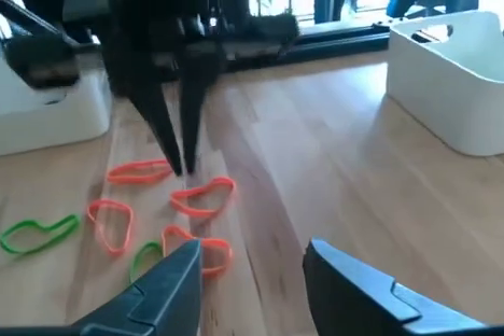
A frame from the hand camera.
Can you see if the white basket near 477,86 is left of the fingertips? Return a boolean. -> False
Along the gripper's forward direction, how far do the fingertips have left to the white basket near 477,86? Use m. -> 0.224 m ahead.
